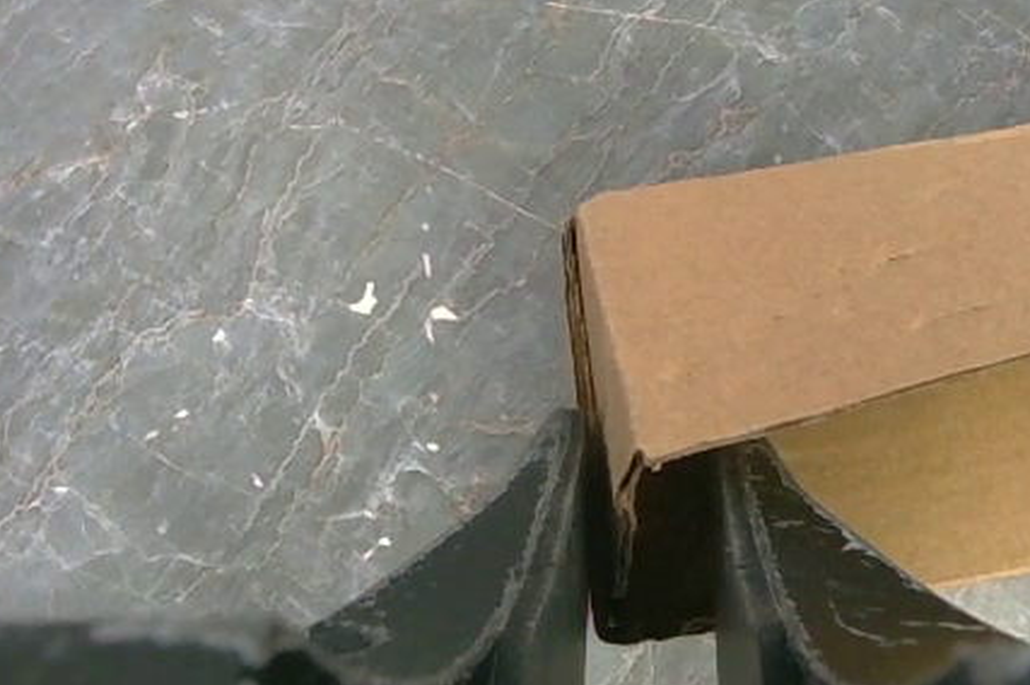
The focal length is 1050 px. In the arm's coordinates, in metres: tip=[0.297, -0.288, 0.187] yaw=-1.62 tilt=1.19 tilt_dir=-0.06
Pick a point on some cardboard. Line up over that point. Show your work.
Cardboard: pixel (886, 312)
Where the gripper would land: (652, 432)
Offset right in the image ~ 0.027 m
Offset up in the image ~ 0.007 m
Image right, in the arm's axes = (cos(yaw), sin(yaw)) = (cos(-1.62), sin(-1.62)) = (-0.049, -0.999)
Image up, in the arm's axes = (-sin(yaw), cos(yaw)) = (0.999, -0.049)
Move = offset right * image right + offset up * image up = 0.027 * (-0.049, -0.999) + 0.007 * (0.999, -0.049) = (0.006, -0.027) m
Target = tip + move = (0.297, -0.288) + (0.006, -0.027) = (0.303, -0.315) m
Distance to move = sqrt(0.006**2 + (-0.027)**2) = 0.028 m
Lined up before the move (within 0.02 m)? 0.028 >= 0.02, so no
